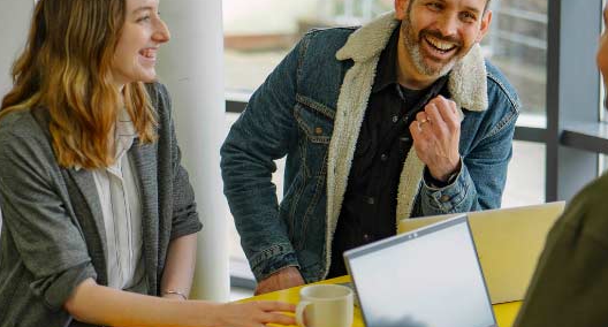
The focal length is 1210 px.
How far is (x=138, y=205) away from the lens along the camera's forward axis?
248cm

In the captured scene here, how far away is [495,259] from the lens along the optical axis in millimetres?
2233

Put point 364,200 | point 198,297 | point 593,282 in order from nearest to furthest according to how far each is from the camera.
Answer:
point 593,282
point 364,200
point 198,297

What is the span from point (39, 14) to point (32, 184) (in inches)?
15.2

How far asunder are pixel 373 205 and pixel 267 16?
433cm

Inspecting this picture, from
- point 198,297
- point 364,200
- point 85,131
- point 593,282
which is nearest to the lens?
point 593,282

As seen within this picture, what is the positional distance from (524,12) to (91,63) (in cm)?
251

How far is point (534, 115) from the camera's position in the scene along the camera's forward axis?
4.17 meters

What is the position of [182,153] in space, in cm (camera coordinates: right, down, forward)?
(-33, -3, 330)

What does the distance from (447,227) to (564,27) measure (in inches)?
75.2

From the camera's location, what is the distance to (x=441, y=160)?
2.54 meters

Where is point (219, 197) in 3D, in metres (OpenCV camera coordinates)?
(-0.24, 0.10, 3.43)

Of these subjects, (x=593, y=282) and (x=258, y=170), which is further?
(x=258, y=170)

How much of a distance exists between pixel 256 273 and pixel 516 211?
0.78 meters

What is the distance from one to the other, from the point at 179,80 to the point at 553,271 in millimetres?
1897

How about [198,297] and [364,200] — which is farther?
[198,297]

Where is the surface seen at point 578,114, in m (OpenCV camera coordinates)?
(0.88, -0.16, 3.86)

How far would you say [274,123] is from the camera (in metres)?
2.88

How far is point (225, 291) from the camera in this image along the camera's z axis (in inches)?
134

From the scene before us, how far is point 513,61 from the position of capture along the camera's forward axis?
4659 mm

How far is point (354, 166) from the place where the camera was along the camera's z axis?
278 cm

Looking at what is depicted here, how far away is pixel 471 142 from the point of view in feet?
9.03

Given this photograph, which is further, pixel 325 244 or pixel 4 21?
pixel 4 21
